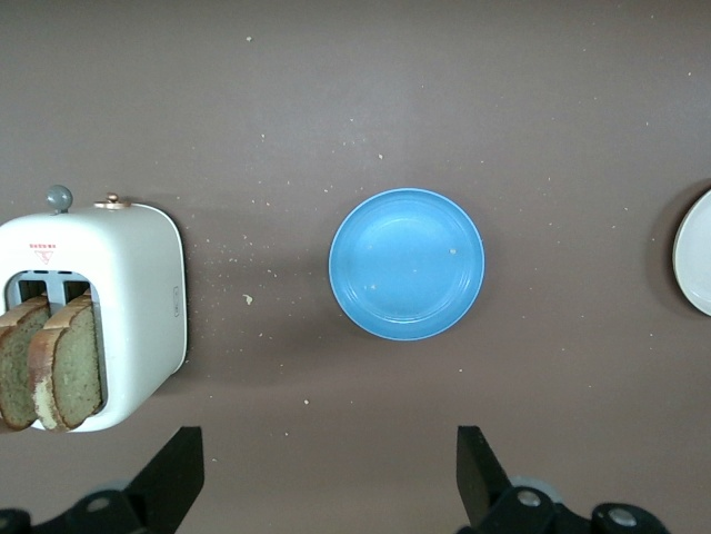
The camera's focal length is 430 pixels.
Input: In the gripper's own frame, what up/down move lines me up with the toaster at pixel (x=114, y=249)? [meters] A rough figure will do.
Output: up by 0.06 m
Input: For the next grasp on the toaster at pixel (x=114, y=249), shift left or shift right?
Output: left
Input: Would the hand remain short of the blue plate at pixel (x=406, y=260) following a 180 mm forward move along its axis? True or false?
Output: true
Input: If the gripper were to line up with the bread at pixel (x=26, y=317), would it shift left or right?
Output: left
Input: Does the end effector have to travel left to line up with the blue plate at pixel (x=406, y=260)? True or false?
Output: false
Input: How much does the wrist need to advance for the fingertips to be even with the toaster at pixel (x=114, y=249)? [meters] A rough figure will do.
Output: 0.25 m
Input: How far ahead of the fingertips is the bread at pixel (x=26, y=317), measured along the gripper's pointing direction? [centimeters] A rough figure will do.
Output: 22 cm
